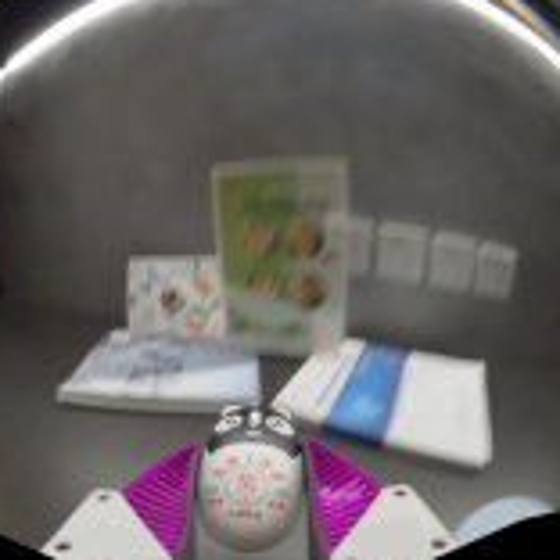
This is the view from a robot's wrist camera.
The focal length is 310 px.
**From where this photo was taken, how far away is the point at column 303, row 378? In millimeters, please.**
approx. 436 millimeters

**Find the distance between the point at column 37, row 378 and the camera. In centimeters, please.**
approx. 40.5 centimeters

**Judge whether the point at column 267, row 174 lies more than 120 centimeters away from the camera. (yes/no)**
no

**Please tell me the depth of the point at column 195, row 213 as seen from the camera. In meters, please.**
approx. 0.593 meters

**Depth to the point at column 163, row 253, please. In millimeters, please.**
approx. 627 millimeters

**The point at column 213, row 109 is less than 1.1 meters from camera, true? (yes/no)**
yes

